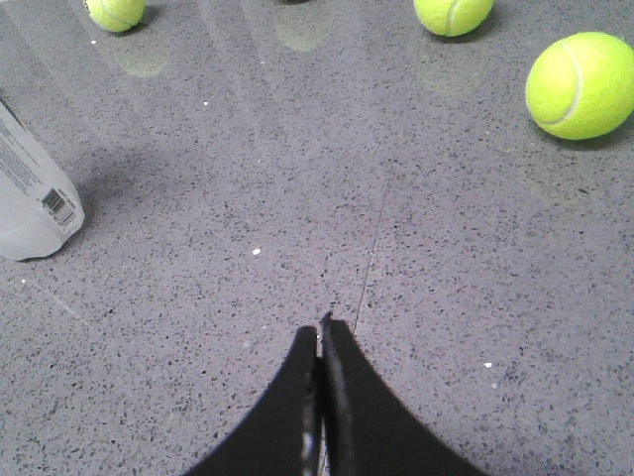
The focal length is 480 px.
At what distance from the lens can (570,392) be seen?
0.229m

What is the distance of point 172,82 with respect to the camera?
0.519m

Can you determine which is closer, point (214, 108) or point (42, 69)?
point (214, 108)

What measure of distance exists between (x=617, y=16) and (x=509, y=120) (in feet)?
0.522

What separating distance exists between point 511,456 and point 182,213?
270 millimetres

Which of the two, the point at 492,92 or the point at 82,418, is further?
the point at 492,92

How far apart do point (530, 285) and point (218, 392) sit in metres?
0.182

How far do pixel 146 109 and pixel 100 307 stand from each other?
24.4 centimetres

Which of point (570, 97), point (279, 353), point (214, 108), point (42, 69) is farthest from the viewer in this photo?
point (42, 69)

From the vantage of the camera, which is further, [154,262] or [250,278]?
[154,262]

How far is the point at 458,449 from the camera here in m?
0.224

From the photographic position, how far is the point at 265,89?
0.463 metres

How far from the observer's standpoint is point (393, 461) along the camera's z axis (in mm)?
63

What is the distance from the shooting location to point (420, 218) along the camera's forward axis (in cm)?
31.7

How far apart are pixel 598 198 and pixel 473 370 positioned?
0.138 m

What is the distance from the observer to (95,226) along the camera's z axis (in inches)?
15.27

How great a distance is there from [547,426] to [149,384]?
210mm

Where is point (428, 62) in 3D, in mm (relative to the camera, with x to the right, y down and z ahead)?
(95, -145, 430)

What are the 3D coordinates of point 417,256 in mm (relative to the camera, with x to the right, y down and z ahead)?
(59, 18, 298)

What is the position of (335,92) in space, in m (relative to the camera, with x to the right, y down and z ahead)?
(0.013, -0.120, 0.433)

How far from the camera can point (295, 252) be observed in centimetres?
32.1

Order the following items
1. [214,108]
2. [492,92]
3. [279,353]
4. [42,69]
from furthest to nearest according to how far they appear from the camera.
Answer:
[42,69] → [214,108] → [492,92] → [279,353]

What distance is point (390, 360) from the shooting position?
10.18 inches
